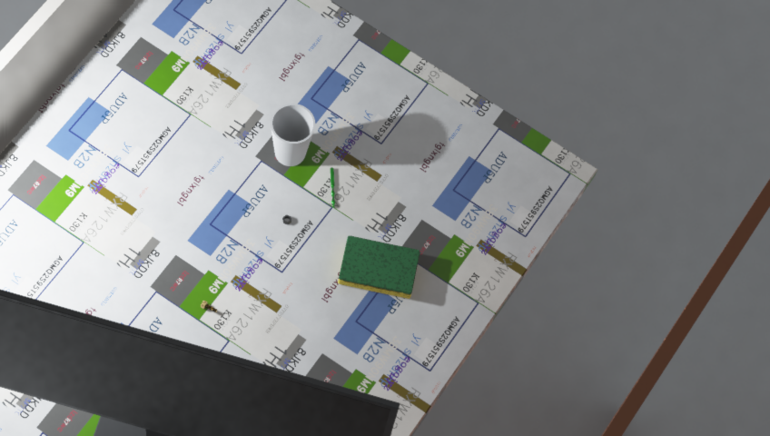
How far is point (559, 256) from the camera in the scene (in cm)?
369.5

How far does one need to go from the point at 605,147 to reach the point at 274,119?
1.231 metres

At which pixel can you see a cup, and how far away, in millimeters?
(291,133), 2817 millimeters

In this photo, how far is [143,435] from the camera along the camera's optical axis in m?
2.610

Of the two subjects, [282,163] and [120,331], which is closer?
[120,331]

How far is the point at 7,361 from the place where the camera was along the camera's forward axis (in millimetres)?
2363

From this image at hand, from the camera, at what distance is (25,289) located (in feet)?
8.847

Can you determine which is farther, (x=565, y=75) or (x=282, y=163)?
(x=565, y=75)

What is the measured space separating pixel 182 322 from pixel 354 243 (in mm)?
286

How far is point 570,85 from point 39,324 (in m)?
1.899

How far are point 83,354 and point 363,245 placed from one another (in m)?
0.615

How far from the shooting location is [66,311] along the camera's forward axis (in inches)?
84.20

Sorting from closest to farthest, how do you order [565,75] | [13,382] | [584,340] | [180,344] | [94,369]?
1. [180,344]
2. [94,369]
3. [13,382]
4. [584,340]
5. [565,75]

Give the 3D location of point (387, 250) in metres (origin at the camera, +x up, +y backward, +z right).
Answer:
(-0.049, -2.748, 0.003)

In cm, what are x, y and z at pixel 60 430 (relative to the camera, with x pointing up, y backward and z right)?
(-30.6, -261.3, -46.9)

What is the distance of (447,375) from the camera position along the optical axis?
270.0cm

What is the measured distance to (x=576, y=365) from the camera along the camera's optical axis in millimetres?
3600

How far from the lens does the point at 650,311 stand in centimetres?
366.3
